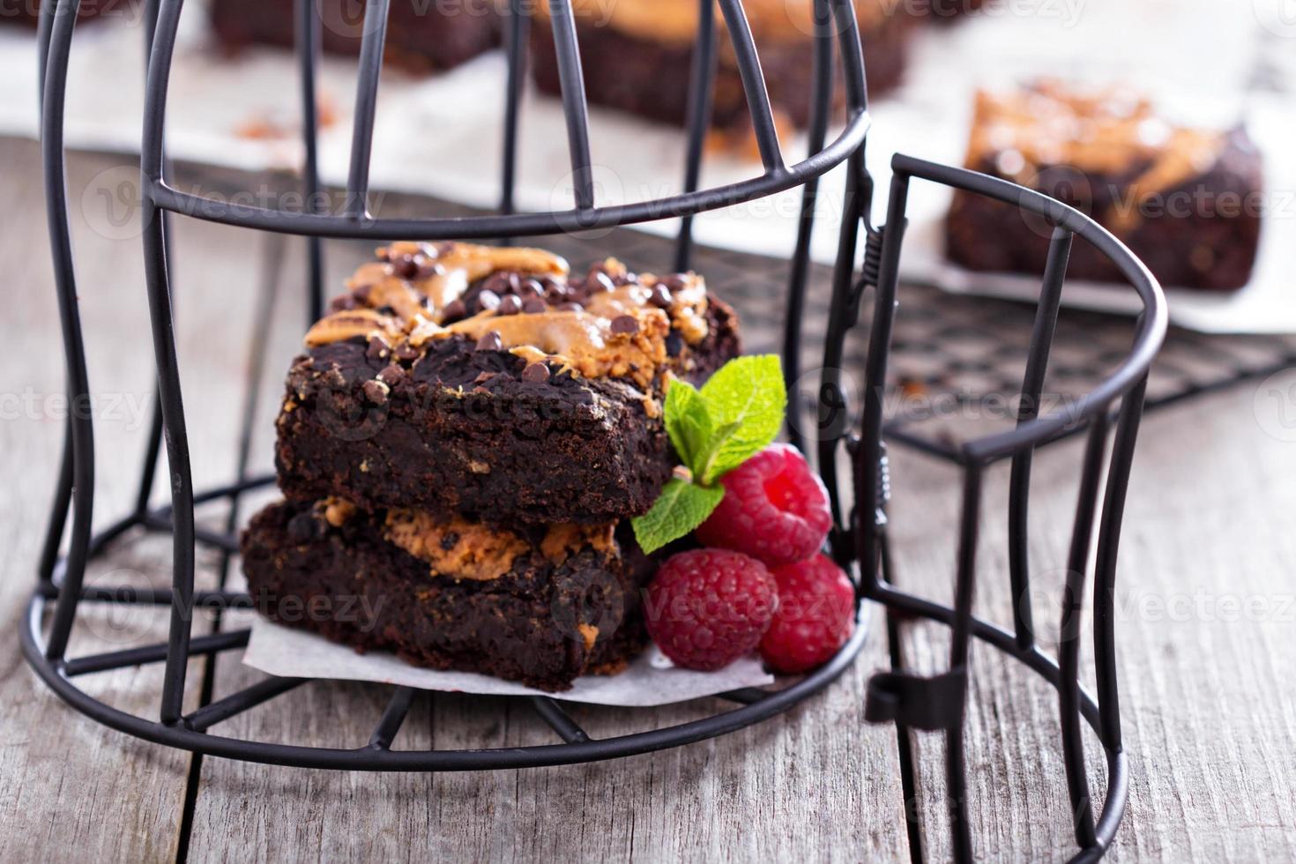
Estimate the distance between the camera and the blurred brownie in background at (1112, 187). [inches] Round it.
19 in
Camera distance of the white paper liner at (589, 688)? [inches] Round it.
13 in
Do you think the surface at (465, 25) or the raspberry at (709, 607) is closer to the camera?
the raspberry at (709, 607)
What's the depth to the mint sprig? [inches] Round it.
13 in
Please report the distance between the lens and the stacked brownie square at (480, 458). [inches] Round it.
13 in
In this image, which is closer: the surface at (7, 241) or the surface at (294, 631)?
the surface at (294, 631)
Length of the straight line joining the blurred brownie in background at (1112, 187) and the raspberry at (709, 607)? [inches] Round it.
7 in
